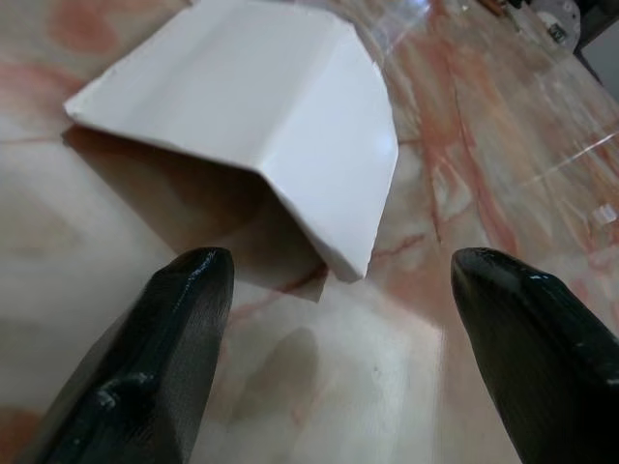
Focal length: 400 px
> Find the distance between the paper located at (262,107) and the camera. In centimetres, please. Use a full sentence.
The range from the camera to the paper located at (262,107) is 11.7 centimetres.
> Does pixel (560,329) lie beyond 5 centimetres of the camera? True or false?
true
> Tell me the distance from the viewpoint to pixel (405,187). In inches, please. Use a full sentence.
The distance between the lens and pixel (405,187) is 7.5 inches.
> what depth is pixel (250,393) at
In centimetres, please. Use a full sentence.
The z-distance from the camera to pixel (250,393) is 10.4 centimetres.
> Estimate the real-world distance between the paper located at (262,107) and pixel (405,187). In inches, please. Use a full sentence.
The straight-line distance between the paper located at (262,107) and pixel (405,187) is 3.8 inches.
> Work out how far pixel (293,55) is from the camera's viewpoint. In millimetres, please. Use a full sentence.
From where the picture was taken, pixel (293,55) is about 135 millimetres away.
